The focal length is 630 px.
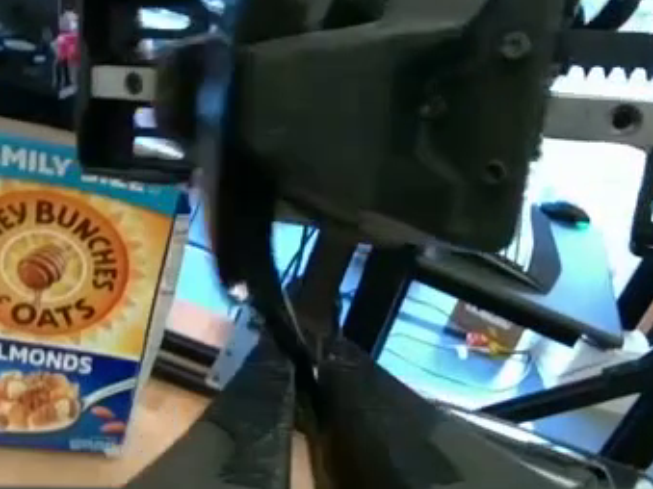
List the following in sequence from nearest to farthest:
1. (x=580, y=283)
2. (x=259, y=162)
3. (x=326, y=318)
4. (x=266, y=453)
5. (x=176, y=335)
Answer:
(x=266, y=453) → (x=259, y=162) → (x=326, y=318) → (x=176, y=335) → (x=580, y=283)

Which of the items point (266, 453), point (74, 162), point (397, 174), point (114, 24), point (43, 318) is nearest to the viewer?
point (266, 453)

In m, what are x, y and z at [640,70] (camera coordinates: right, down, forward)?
(0.073, -0.041, 0.158)

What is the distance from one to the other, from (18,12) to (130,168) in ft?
7.651

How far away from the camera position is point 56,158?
0.460m

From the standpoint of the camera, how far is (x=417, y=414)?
3.02 inches

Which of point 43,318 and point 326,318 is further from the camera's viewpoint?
point 326,318

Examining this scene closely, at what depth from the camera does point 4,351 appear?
53.3 centimetres

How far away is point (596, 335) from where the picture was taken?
106.1cm

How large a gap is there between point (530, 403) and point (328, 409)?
0.660 meters

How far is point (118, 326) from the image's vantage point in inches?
21.71

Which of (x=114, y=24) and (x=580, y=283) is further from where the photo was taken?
(x=580, y=283)

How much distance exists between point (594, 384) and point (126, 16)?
0.642m

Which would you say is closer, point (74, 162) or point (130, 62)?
point (130, 62)

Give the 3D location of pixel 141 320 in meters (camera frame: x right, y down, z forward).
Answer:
(-0.170, 0.070, 0.554)

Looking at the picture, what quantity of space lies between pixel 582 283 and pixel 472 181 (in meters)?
1.180

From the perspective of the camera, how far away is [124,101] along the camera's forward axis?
186 millimetres

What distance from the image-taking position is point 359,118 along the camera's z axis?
10.9 centimetres

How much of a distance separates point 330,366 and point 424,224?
5.2 centimetres

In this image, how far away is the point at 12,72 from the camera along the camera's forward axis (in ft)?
6.143

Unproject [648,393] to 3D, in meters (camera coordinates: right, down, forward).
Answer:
(0.319, 0.151, 0.672)

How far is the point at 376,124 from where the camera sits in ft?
0.370

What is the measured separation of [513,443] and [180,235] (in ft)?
1.082
